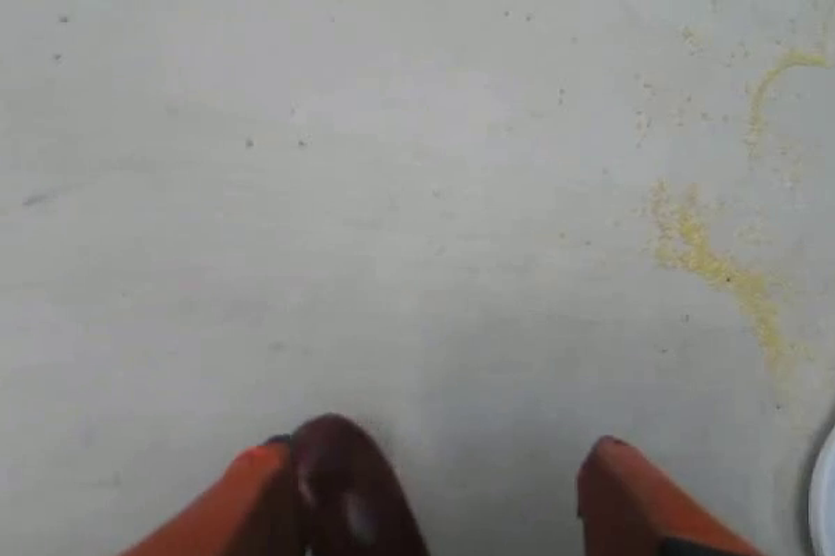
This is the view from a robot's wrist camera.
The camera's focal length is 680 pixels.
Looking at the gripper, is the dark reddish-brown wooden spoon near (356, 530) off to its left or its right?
Left
